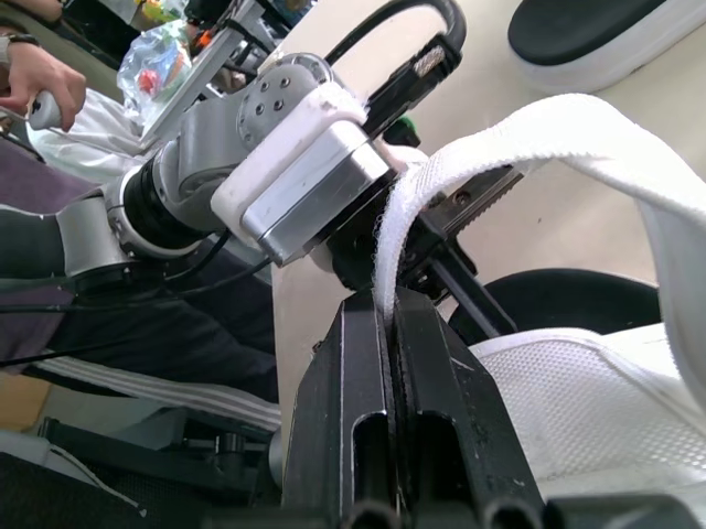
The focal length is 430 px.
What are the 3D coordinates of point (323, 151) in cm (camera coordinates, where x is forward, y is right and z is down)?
(11.9, -0.9, -3.2)

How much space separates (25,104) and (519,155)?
65.7 cm

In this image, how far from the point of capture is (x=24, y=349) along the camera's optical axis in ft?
1.93

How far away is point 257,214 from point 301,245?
16mm

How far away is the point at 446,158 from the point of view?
75 millimetres

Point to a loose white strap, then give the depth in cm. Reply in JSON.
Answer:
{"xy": [507, 144], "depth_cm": 7.5}

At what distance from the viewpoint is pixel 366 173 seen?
0.12 m

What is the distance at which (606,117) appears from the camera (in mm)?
69

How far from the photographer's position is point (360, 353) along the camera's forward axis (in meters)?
0.07

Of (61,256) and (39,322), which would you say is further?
(39,322)

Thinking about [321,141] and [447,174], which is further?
[321,141]

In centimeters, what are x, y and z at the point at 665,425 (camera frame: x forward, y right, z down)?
(9.3, 6.7, 3.5)

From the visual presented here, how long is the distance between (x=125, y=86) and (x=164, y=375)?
0.83 metres

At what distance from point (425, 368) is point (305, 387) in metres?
0.02

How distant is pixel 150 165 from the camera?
244 mm

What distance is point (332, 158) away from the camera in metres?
0.12

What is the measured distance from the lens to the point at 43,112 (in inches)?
20.86

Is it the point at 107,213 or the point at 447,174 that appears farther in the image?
the point at 107,213
